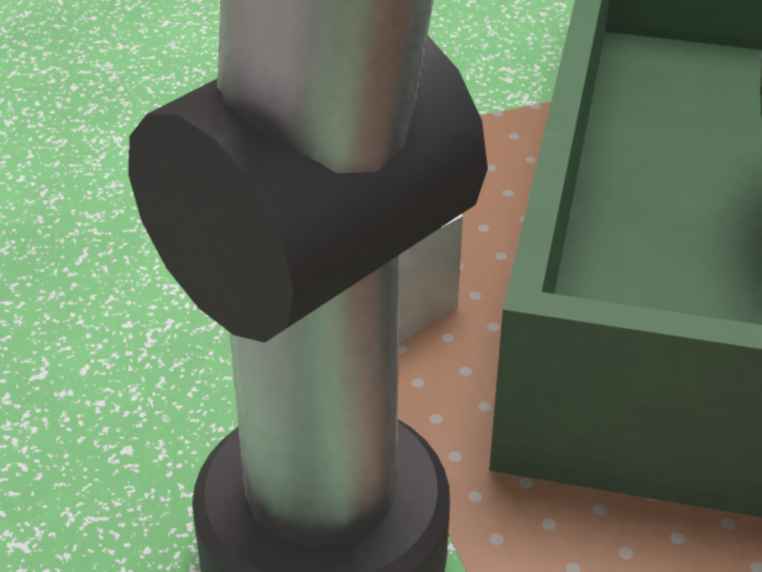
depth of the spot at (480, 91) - 64.3 cm
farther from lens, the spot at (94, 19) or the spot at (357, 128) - the spot at (94, 19)
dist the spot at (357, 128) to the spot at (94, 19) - 42.5 cm
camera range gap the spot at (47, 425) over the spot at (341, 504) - 9.4 cm
